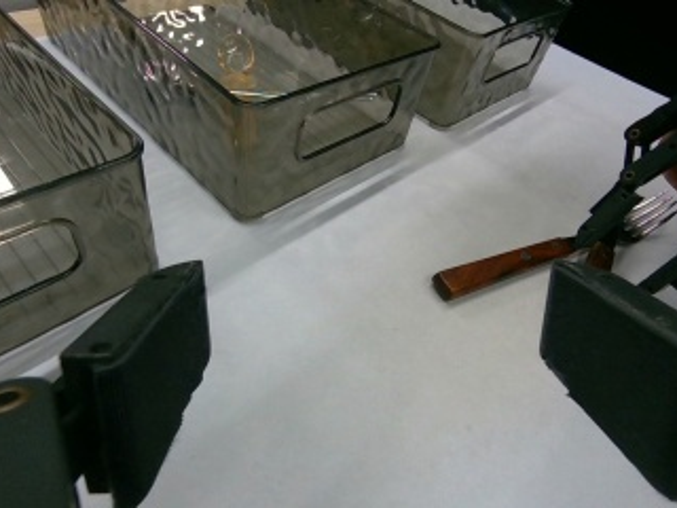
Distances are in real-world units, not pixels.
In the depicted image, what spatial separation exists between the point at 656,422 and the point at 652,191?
1.174ft

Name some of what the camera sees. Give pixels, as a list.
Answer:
- fork (546, 255)

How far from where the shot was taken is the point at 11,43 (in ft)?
0.781

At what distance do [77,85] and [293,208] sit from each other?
0.411ft

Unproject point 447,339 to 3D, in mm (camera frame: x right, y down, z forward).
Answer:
(55, 43, 233)

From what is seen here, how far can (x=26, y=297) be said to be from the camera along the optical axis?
7.00 inches

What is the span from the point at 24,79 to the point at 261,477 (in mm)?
243

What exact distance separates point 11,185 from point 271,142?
147mm

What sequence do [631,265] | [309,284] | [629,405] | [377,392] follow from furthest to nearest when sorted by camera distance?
[631,265], [309,284], [377,392], [629,405]

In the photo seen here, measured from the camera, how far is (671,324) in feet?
0.218

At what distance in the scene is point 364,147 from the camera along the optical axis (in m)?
0.300

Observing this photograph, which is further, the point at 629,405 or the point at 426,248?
the point at 426,248

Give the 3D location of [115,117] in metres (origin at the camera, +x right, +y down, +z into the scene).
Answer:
(-0.089, -0.055, 0.183)

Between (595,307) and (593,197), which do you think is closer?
(595,307)

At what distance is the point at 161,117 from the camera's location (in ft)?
0.890

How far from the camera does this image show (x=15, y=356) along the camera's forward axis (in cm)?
19.0

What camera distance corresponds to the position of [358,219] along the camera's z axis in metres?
0.281

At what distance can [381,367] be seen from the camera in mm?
216
